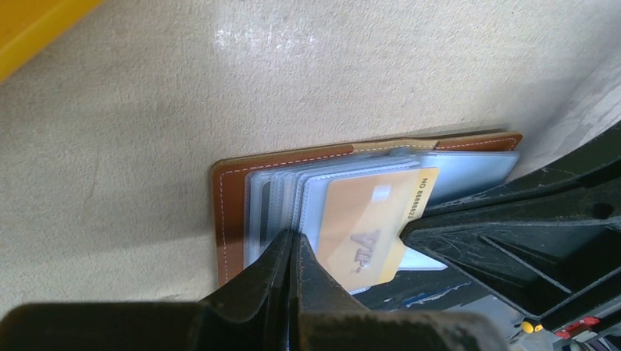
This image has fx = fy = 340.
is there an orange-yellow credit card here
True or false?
true
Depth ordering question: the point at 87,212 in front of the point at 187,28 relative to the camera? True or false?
false
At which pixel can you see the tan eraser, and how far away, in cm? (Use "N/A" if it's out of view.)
N/A
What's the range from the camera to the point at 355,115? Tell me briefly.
Around 13.1 cm.
